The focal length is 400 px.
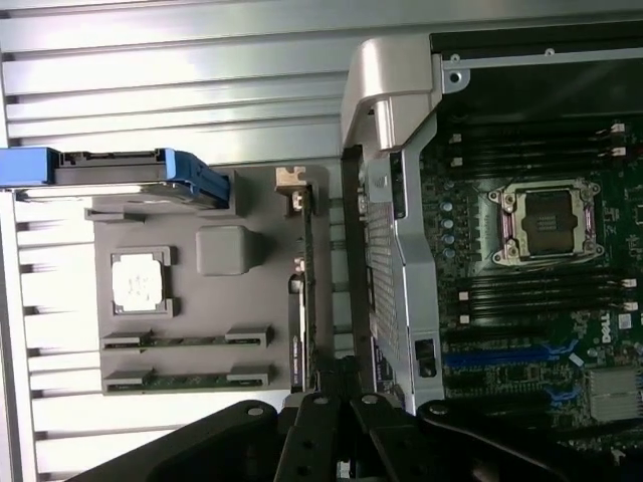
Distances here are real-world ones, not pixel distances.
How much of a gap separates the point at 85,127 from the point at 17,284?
16.3 cm

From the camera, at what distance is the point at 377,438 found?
0.284ft

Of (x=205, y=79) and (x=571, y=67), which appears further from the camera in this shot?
(x=205, y=79)

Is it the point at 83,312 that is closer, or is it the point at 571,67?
the point at 571,67

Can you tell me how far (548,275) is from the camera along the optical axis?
1.158ft

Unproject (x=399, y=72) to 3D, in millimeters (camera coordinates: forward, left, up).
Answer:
(202, -40, 89)

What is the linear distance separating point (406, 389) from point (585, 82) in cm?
23.8

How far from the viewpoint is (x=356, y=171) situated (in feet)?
1.156

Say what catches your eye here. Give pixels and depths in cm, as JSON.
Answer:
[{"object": "drive carrier", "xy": [196, 173], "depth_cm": 23.6}]

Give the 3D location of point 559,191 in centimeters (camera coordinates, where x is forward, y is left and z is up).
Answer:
(35.1, -21.4, 4.9)

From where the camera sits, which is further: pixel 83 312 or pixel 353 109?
pixel 83 312

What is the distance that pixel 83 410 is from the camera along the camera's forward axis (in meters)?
0.371

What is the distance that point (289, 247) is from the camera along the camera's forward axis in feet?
1.190

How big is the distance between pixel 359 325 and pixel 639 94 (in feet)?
0.949

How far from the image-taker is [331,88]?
370 mm

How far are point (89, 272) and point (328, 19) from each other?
0.327 m

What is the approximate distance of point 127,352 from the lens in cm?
33.9

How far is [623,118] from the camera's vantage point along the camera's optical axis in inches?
13.92
